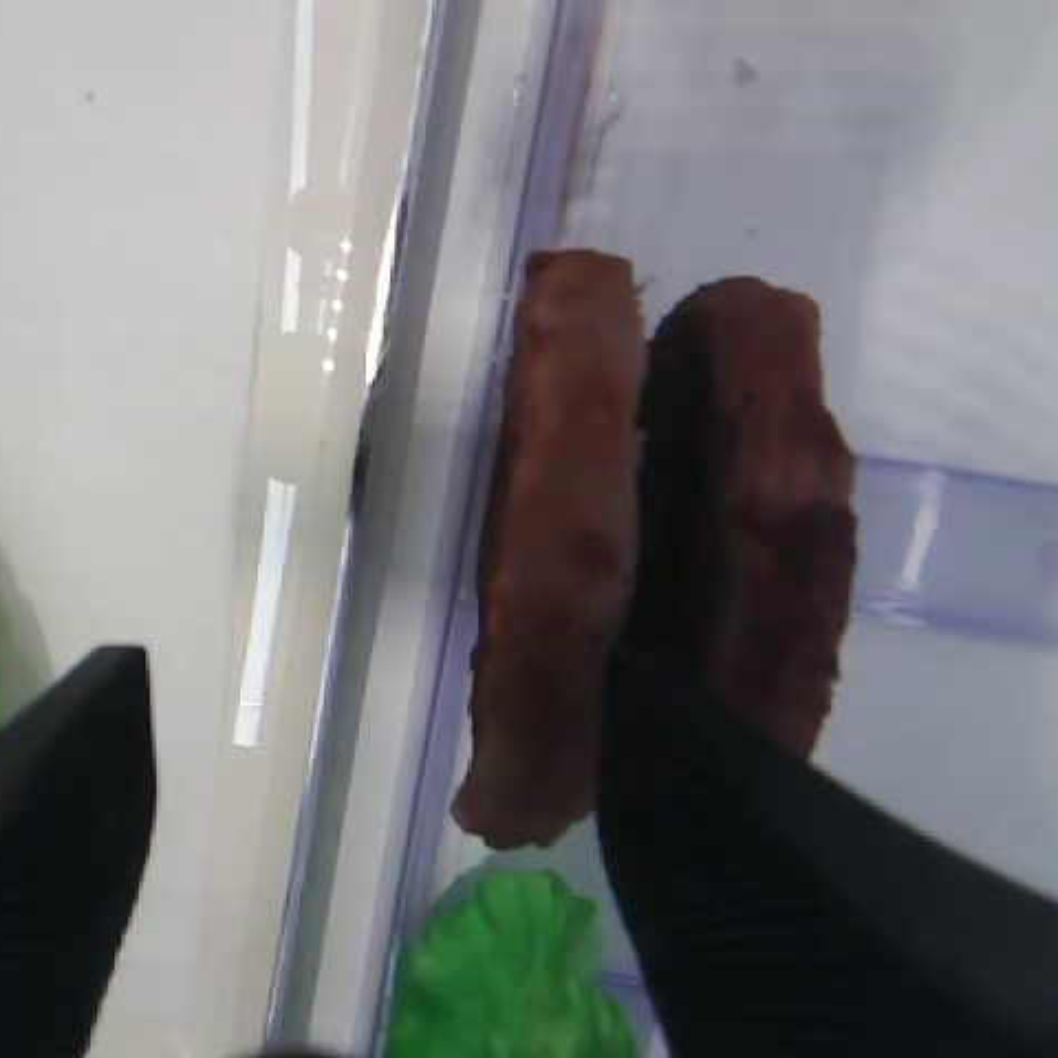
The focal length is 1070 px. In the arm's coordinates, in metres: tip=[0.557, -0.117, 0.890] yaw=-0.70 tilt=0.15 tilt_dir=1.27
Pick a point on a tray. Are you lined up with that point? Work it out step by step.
Tray: at (309, 444)
Where the gripper would land: (401, 496)
Error right in the picture ≈ -0.018 m
Error up in the picture ≈ 0.011 m
Picture right, in the arm's axes = (cos(yaw), sin(yaw)) = (cos(-0.70), sin(-0.70)) = (0.765, -0.644)
Picture up, in the arm's axes = (-sin(yaw), cos(yaw)) = (0.644, 0.765)
Move = error right * picture right + error up * picture up = -0.018 * (0.765, -0.644) + 0.011 * (0.644, 0.765) = (-0.007, 0.020) m
Goal = tip + move = (0.557, -0.117) + (-0.007, 0.020) = (0.550, -0.097) m
Distance to move = sqrt((-0.007)^2 + 0.020^2) = 0.021 m
Lined up (within 0.02 m)? 0.021 >= 0.02, so no
